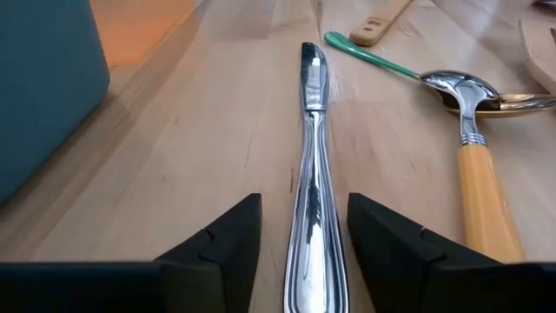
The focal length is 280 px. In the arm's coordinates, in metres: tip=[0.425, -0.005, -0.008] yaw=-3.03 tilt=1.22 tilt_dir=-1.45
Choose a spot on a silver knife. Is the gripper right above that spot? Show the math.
Silver knife: at (310, 182)
Spot straight below the gripper: (306, 208)
Error right in the picture ≈ 0.002 m
Error up in the picture ≈ 0.013 m
Picture right, in the arm's axes = (cos(yaw), sin(yaw)) = (cos(-3.03), sin(-3.03)) = (-0.994, -0.111)
Picture up, in the arm's axes = (-sin(yaw), cos(yaw)) = (0.111, -0.994)
Move = error right * picture right + error up * picture up = 0.002 * (-0.994, -0.111) + 0.013 * (0.111, -0.994) = (-0.001, -0.013) m
Target = tip + move = (0.425, -0.005) + (-0.001, -0.013) = (0.424, -0.018) m
Distance to move = sqrt((-0.001)^2 + (-0.013)^2) = 0.013 m
Lined up (within 0.02 m)? 0.013 < 0.02, so yes
